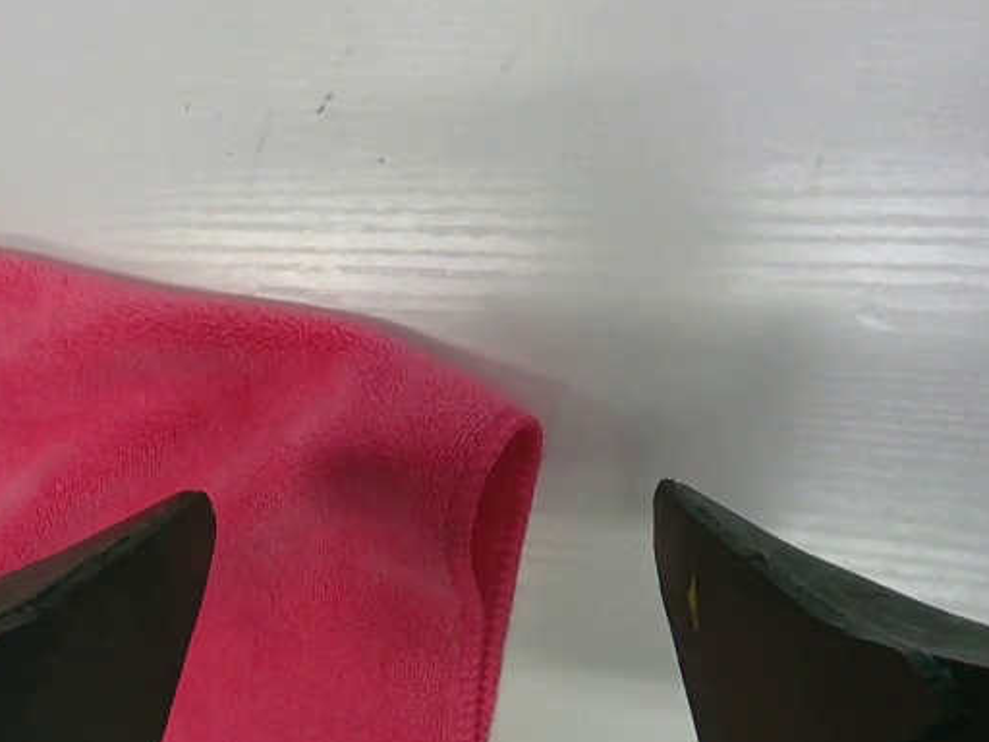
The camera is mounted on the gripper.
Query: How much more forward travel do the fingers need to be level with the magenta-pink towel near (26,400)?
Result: 5.7 cm
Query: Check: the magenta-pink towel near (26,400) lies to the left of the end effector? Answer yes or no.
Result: yes
